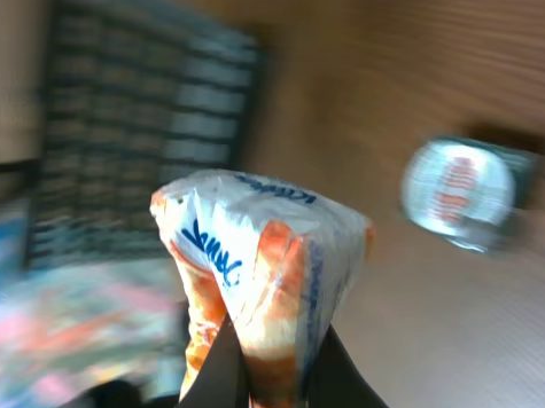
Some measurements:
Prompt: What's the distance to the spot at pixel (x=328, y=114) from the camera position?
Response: Depth: 38.2 centimetres.

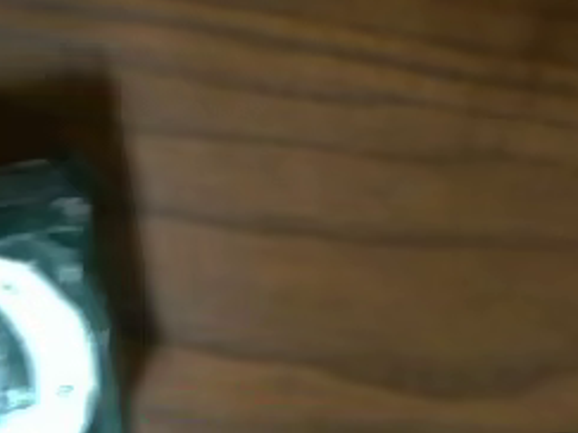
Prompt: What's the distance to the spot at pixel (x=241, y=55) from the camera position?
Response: Depth: 14.4 centimetres.

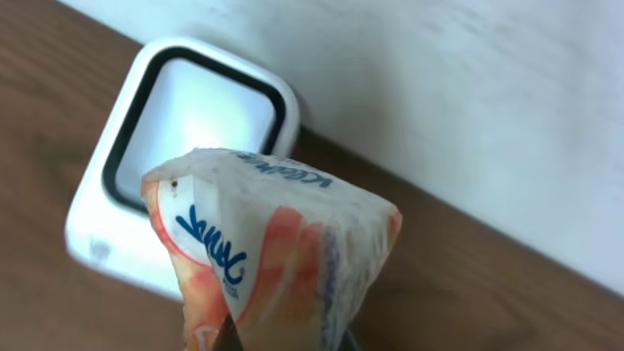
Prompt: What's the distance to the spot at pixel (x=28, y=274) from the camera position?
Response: Depth: 22.4 centimetres.

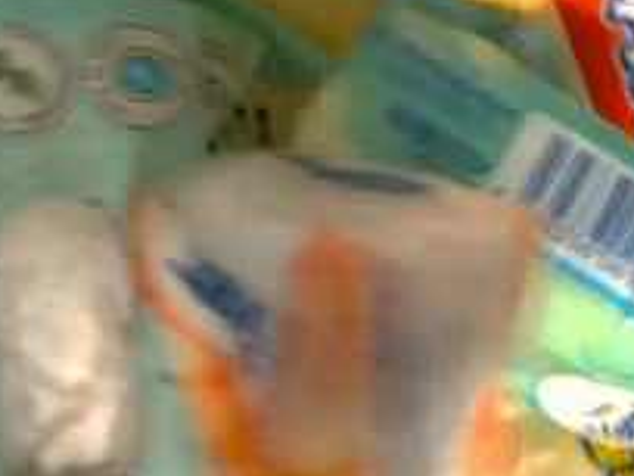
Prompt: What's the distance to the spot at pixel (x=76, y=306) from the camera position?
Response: Depth: 13.5 centimetres.

